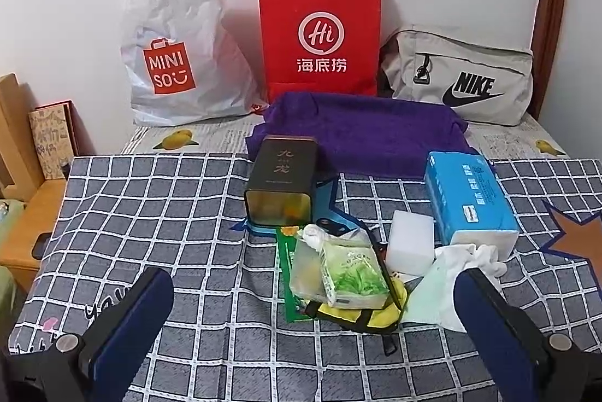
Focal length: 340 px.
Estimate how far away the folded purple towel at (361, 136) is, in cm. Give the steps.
True span ≈ 36.3 cm
Edges: (252, 131), (468, 142)
Apparent span = √((468 − 252)² + (142 − 131)²) = 216 px
Depth = focal length × true span / apparent span = 340 × 36.3 / 216 = 57.1 cm
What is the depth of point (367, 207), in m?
0.44
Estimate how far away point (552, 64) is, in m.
0.71
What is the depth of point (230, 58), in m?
0.58
